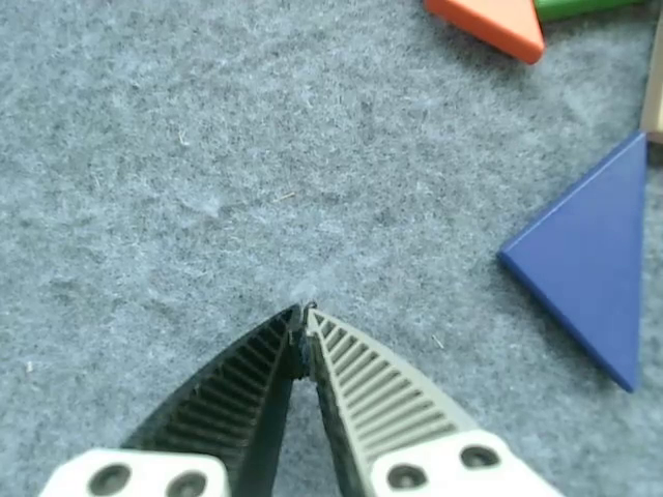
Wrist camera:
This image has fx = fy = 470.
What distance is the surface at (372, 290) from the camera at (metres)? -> 0.132 m
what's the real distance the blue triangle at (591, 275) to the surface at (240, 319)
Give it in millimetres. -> 94 mm
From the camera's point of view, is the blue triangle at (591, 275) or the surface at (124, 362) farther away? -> the surface at (124, 362)
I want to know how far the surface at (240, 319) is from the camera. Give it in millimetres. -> 136 mm
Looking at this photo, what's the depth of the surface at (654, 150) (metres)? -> 0.125 m
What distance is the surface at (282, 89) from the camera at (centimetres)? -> 13.8 cm
